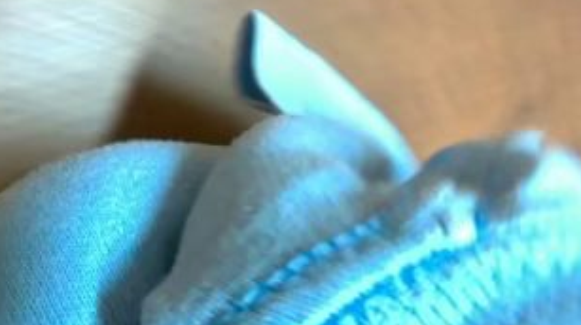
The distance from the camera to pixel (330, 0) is 222 mm.
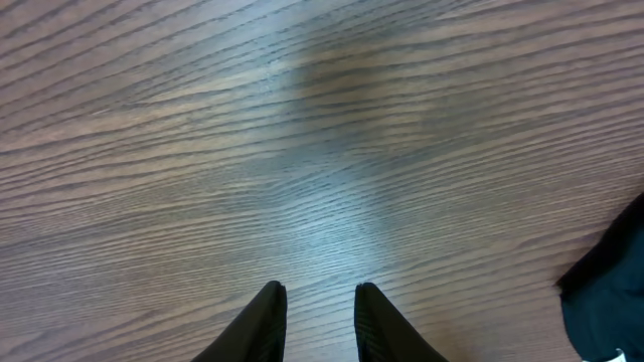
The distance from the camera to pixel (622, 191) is 221 mm.
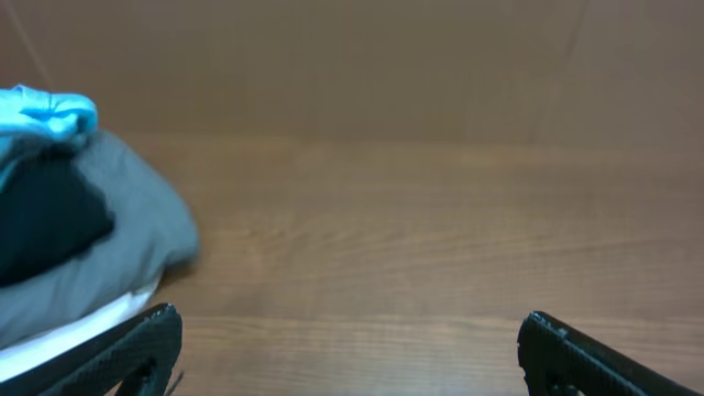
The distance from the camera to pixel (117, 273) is 302 mm.
